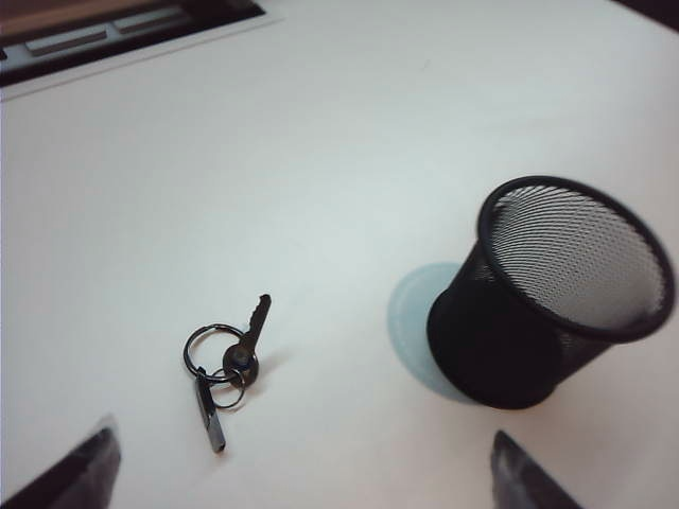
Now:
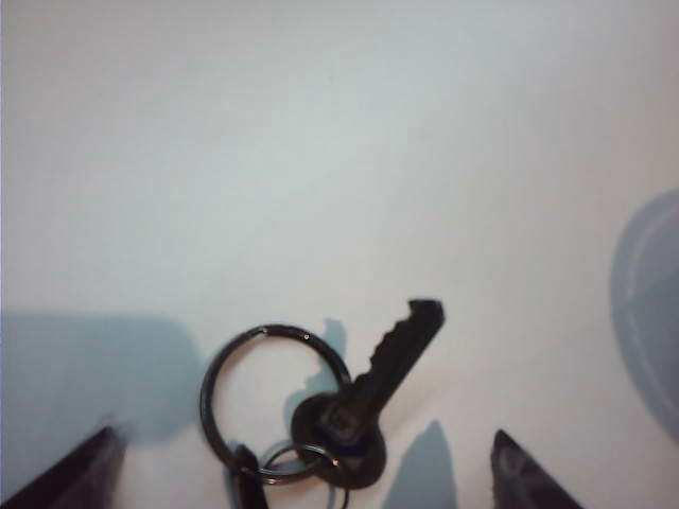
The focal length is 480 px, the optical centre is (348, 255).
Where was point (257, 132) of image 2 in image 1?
[218, 248]
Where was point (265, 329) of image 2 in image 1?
[214, 326]
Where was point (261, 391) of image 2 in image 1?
[211, 352]
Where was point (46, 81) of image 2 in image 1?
[129, 232]
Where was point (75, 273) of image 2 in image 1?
[137, 306]
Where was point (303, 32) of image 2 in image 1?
[242, 205]
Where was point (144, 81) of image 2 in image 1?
[170, 230]
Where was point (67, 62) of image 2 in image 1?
[138, 224]
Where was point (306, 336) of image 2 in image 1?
[232, 329]
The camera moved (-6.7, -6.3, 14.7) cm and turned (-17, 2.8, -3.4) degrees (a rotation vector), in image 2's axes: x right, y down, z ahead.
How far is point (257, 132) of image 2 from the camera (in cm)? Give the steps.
Match in image 1: (218, 248)
Lens distortion: small
Without the rotation = (218, 248) rotated by (17, -2.8, 3.4) degrees = (190, 90)
Disparity in x = 190 - 257 = -67 px
Pixels from centre = 190 - 348 = -158 px
Depth = (focal length * move right - pixels from centre * move ahead) / disparity = (480 * (-6.7) - (-158) * 14.7) / (-67) = (-3216 - (-2322.6)) / (-67) = -893.4 / (-67) = 13.3 cm
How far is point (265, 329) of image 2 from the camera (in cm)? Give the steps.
Match in image 1: (214, 326)
Lens distortion: small
Without the rotation = (214, 326) rotated by (17, -2.8, 3.4) degrees = (188, 174)
Disparity in y = 174 - 329 = -155 px
Pixels from centre = 174 - 255 = -81 px
Depth = (focal length * move down - pixels from centre * move ahead) / disparity = (480 * (-6.3) - (-81) * 14.7) / (-155) = (-3024 - (-1190.7)) / (-155) = -1833.3 / (-155) = 11.8 cm
